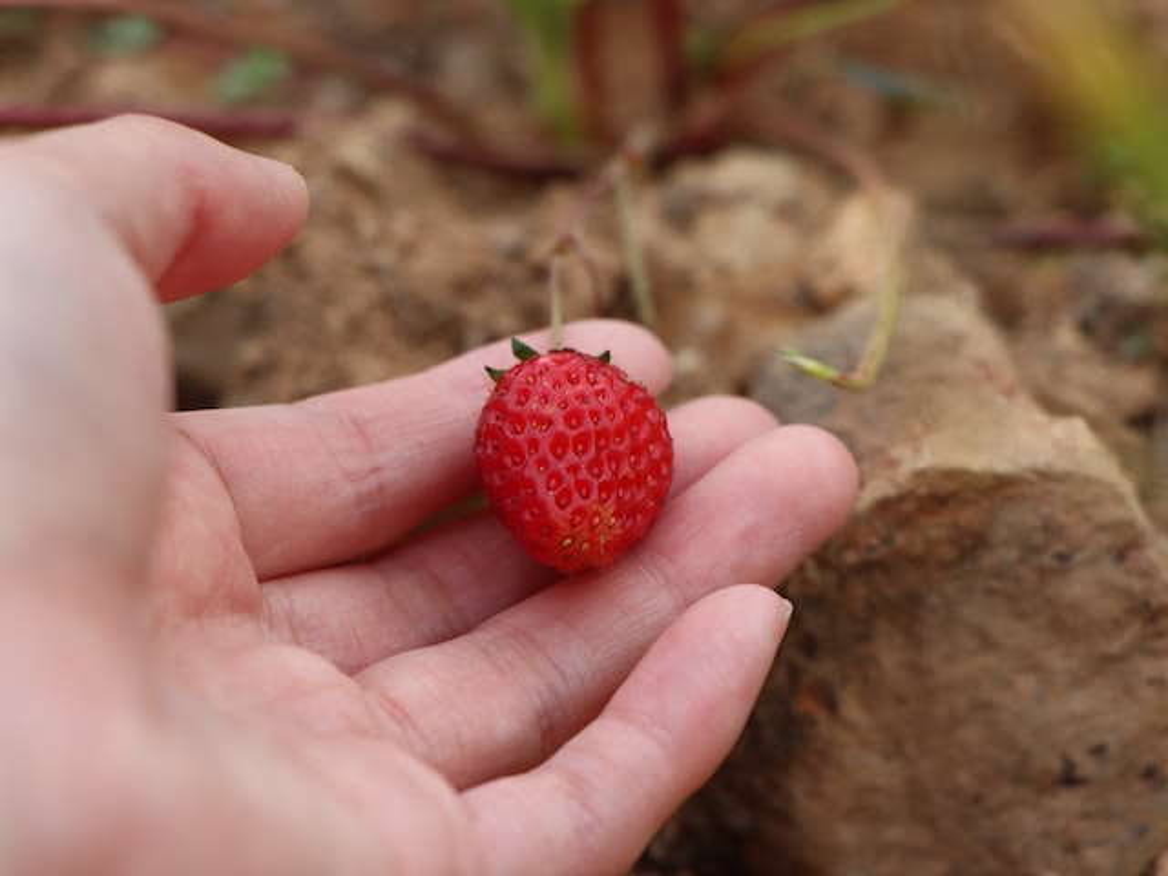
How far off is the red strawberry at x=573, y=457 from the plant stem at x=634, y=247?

5.7 cm

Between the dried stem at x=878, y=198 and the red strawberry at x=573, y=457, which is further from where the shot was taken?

the dried stem

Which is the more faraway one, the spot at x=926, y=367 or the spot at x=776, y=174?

the spot at x=776, y=174

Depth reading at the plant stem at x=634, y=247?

24.1 cm

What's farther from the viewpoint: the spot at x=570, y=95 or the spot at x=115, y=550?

the spot at x=570, y=95

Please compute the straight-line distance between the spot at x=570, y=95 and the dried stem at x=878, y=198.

5.5 cm

